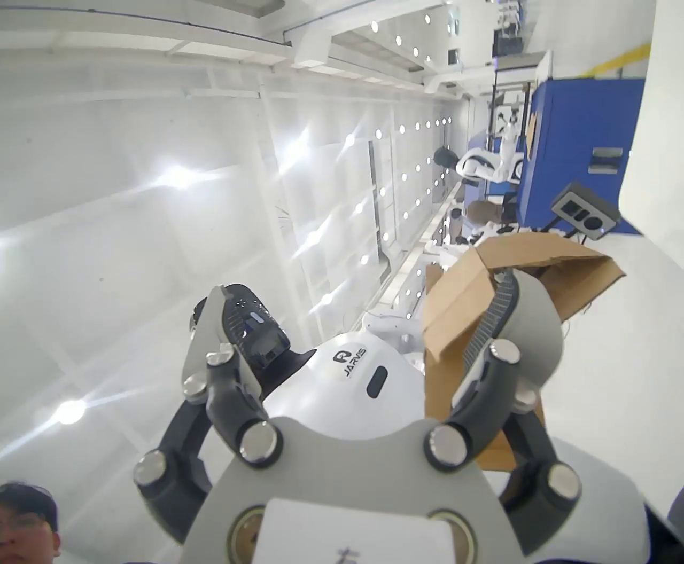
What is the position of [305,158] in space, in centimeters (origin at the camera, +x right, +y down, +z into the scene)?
(-86.8, -208.4, 460.0)

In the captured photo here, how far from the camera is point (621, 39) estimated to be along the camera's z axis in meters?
2.140

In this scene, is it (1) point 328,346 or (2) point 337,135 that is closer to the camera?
(1) point 328,346

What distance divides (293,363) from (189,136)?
396.1cm

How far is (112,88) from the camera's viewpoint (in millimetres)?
2598

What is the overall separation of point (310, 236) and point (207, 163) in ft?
6.707

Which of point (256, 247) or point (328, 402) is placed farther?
point (256, 247)

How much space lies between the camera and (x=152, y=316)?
301.7cm

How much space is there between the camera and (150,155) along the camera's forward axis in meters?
2.942

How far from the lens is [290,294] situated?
4.527m

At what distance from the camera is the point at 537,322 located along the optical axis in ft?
0.283

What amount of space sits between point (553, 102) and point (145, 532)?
5.223 meters

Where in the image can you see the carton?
(459, 300)

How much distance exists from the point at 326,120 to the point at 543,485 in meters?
5.727

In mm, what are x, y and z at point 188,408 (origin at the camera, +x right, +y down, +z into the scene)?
(-53, 43, 78)

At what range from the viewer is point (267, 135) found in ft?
13.204

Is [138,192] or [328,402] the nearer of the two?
[328,402]

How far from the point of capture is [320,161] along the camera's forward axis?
487.0cm
